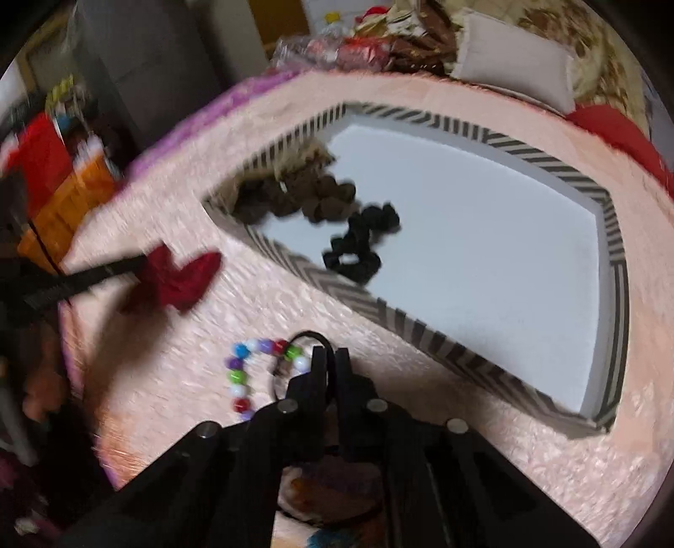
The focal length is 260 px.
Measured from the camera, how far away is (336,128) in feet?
0.907

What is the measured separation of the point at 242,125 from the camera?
1.312 feet

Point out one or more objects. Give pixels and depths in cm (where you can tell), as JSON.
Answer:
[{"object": "striped box", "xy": [421, 332], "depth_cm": 11.0}, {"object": "peach quilted bedspread", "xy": [556, 466]}, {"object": "thin black hair tie", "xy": [307, 334]}]

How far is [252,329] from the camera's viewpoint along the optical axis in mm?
165

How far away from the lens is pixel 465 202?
0.182 m

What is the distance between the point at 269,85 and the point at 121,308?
0.703 m

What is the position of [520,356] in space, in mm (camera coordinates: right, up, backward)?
(114, -40, -115)

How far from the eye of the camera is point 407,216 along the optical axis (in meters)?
0.186

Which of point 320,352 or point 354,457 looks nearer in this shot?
point 354,457

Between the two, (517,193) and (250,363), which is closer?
(250,363)

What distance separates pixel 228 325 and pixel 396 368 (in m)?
0.115

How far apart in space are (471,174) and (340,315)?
183 mm

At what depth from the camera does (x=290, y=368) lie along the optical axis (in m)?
0.145

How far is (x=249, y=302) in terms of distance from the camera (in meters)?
0.178

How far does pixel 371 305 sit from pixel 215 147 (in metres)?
0.408

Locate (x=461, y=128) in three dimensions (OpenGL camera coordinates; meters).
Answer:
(0.141, 0.166, -0.203)

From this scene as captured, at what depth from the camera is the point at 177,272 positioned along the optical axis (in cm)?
19.3

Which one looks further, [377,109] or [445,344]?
[377,109]
